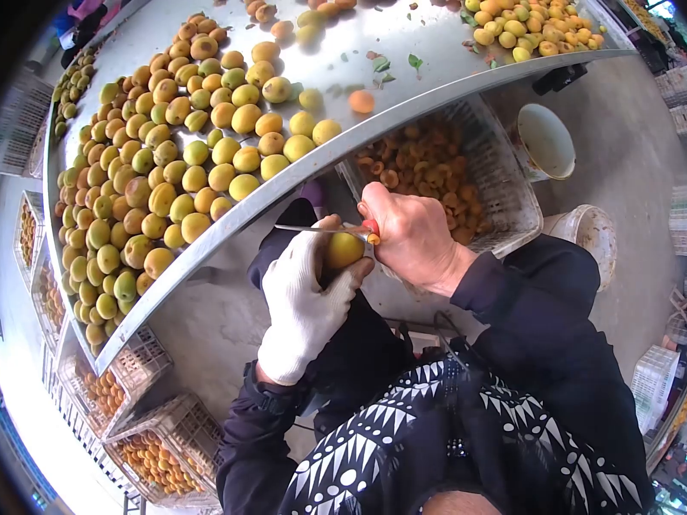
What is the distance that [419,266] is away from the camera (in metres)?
0.235

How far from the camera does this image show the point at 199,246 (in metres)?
0.291

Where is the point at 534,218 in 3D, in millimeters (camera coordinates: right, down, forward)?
(421, -96, 474)

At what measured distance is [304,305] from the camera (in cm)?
21.0

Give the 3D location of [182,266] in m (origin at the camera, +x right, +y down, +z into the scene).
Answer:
(-0.205, 0.008, 0.292)

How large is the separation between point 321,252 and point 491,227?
62.9cm

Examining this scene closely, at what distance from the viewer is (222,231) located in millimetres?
290

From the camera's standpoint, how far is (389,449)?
0.597 feet

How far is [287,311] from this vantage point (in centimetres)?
21.2

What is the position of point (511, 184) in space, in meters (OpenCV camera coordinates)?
(0.383, -0.178, 0.508)

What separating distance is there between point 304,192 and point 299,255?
0.539 meters

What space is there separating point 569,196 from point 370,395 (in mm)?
903

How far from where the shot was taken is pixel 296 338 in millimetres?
225

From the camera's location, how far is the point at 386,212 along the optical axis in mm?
223

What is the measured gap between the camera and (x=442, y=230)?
243 millimetres

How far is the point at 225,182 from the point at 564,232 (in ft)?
2.490

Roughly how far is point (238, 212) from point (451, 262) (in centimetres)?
23.9

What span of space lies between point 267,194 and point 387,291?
0.525 meters
